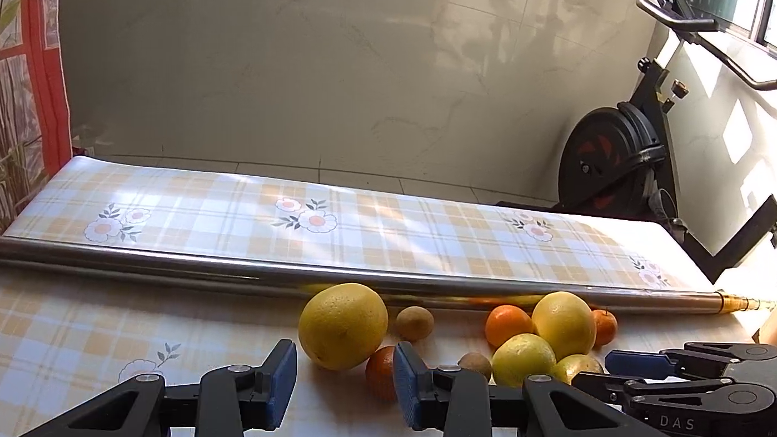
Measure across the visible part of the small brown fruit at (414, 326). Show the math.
Physical size ≈ 2.6 cm
Opposite edges: (414, 306), (414, 341)
Size in pixels = 341 - 306 = 35 px
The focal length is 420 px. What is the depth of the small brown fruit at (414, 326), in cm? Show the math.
Depth = focal length * physical size / size in pixels = 420 * 2.6 / 35 = 31.2 cm
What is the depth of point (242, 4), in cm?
112.1
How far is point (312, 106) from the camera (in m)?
1.349
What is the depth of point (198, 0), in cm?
109.4
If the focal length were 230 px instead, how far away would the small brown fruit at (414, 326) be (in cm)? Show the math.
Depth = focal length * physical size / size in pixels = 230 * 2.6 / 35 = 17.1 cm
